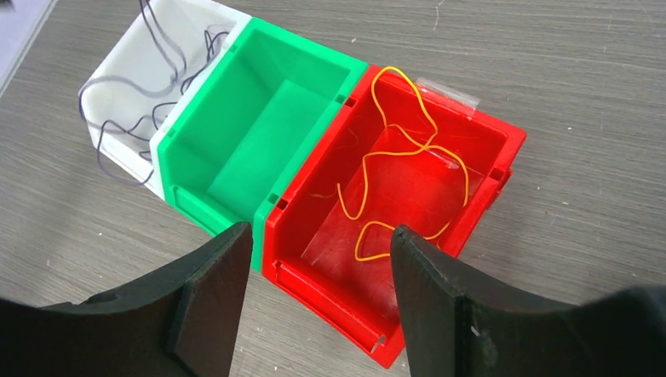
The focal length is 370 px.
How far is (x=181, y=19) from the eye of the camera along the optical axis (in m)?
0.381

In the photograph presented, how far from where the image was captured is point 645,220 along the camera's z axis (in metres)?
0.273

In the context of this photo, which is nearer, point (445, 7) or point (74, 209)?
point (445, 7)

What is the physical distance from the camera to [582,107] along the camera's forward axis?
1.008ft

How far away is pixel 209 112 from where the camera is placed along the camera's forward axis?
1.042 feet

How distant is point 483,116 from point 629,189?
0.463 feet

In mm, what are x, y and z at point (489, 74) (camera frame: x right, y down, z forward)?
(142, -104, 335)

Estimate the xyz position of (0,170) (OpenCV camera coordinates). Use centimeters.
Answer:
(-42.0, -2.3, 45.1)

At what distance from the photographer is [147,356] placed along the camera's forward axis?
0.208ft

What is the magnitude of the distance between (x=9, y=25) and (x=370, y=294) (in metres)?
0.687

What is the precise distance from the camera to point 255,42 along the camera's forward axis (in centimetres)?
32.2

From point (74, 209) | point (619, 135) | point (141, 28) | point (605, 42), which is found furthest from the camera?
point (74, 209)

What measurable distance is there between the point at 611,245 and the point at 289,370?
0.870ft

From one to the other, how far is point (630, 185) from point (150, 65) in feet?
1.470

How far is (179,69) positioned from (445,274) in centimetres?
41.1

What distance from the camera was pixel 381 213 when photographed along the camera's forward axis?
1.040 feet

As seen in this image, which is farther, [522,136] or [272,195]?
[272,195]

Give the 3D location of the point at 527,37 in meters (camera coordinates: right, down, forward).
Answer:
(0.178, -0.139, 0.337)

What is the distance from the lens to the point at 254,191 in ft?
1.160

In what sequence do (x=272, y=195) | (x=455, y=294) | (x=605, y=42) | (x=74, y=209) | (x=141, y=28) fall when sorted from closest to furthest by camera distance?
(x=455, y=294) → (x=272, y=195) → (x=605, y=42) → (x=141, y=28) → (x=74, y=209)

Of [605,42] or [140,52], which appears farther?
[140,52]

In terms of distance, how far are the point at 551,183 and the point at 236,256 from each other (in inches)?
10.65

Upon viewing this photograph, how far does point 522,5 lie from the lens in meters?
0.347
